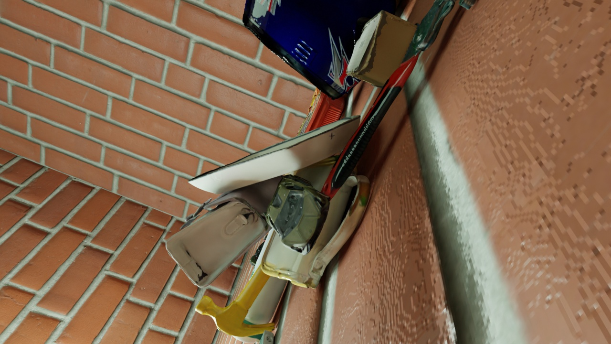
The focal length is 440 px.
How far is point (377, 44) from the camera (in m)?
0.572
